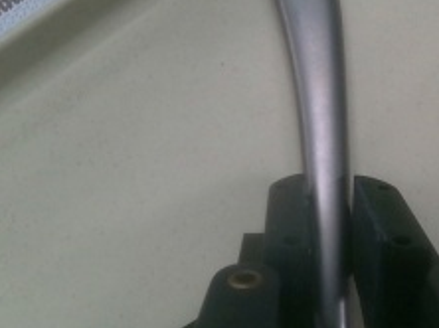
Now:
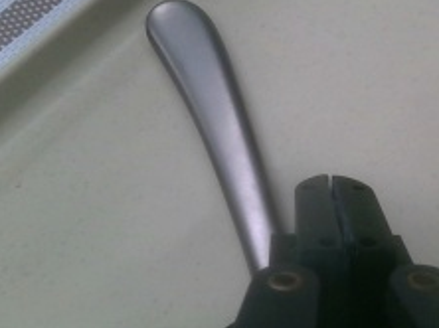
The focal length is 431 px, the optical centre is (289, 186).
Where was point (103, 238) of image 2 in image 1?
[26, 275]
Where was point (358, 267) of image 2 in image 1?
moved
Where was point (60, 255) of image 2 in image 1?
out of view
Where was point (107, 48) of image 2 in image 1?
[52, 69]
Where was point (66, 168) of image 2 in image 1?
out of view
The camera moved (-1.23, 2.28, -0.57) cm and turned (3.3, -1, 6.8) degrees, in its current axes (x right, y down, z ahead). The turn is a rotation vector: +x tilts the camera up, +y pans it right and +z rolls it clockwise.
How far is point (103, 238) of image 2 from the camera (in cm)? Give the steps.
Same point in image 1: (26, 275)
Lens distortion: small
Corrected for the turn = (26, 275) rotated by (-3.3, 1, -6.8) degrees = (46, 331)
Parallax in y = 331 − 238 = 93 px
Pixels from centre = 331 − 186 = 145 px
Depth = (focal length × move down − pixels from centre × move ahead) ÷ parallax = (431 × 2.28 − 145 × (-0.57)) ÷ 93 = (982.68 − (-82.65)) ÷ 93 = 1065.33 ÷ 93 = 11.5 cm
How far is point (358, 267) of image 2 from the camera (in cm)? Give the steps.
Same point in image 1: it moved, so can't triangulate
Depth by eye ≈ 7.6 cm
